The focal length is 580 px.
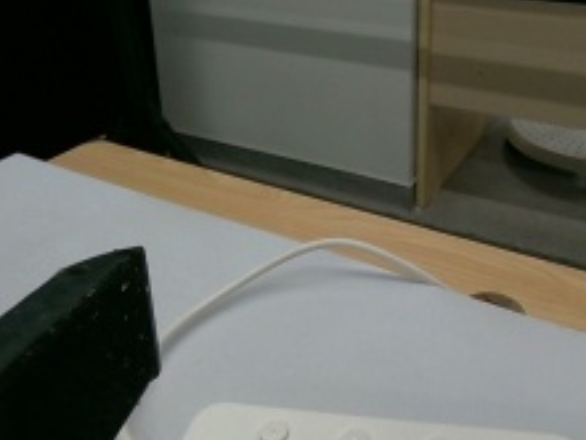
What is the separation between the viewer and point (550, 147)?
1788mm

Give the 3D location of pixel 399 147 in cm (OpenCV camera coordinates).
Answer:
(30.6, -20.8, 163.5)

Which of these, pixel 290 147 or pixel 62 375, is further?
pixel 290 147

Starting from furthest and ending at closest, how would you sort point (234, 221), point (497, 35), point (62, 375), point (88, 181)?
point (497, 35) → point (88, 181) → point (234, 221) → point (62, 375)

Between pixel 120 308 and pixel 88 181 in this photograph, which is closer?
pixel 120 308

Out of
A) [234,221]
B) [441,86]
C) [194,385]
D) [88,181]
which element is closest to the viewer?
[194,385]

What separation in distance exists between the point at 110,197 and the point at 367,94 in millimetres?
1127

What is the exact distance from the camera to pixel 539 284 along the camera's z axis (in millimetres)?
450

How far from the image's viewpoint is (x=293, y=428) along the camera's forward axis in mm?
298

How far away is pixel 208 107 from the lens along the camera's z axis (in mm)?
1930

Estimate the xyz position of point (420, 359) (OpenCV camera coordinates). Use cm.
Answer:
(8.5, 9.2, 37.1)

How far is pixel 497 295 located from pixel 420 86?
1.177 metres

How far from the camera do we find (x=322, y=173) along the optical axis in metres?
1.819

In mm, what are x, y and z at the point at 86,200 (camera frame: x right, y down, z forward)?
(-202, -19, 606)

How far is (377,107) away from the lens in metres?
1.613

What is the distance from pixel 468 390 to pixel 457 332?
2.03 inches

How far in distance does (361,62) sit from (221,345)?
1302 millimetres

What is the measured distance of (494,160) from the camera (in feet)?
6.462

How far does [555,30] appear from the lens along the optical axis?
4.276 ft

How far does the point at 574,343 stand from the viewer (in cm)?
36.2

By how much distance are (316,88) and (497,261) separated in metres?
1.276

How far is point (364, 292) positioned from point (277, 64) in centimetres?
138.4

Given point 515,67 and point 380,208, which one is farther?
point 380,208
